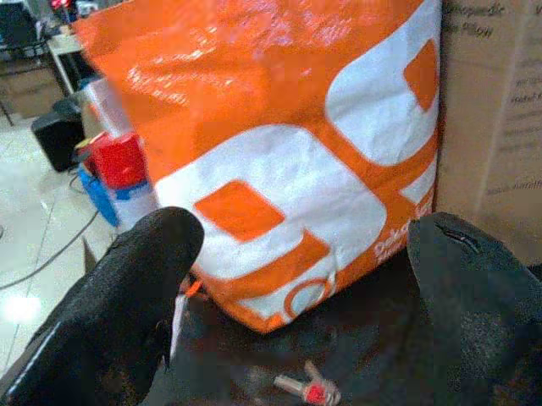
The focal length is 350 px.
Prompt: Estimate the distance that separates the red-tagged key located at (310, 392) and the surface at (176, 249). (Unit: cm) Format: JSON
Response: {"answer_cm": 28.9}

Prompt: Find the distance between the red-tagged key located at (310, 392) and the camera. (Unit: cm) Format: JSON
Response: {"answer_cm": 32.0}

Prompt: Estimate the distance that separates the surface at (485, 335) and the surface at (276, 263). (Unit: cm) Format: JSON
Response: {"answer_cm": 26.3}

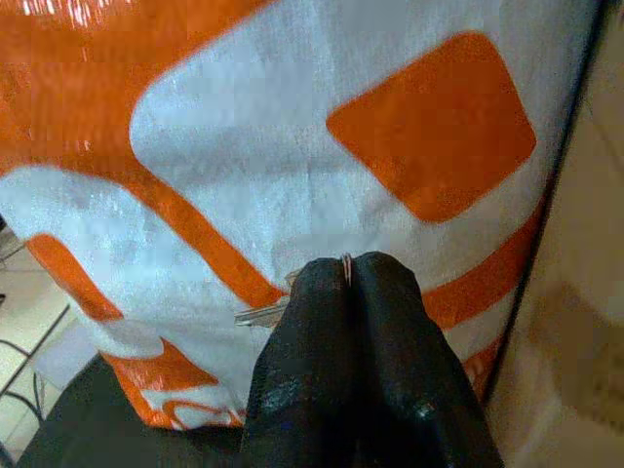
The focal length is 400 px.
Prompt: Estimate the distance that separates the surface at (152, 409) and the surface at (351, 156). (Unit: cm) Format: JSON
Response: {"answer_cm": 24.2}

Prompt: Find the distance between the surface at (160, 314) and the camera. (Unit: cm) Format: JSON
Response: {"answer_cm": 18.9}

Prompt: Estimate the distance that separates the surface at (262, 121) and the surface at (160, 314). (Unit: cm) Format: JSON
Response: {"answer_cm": 11.4}

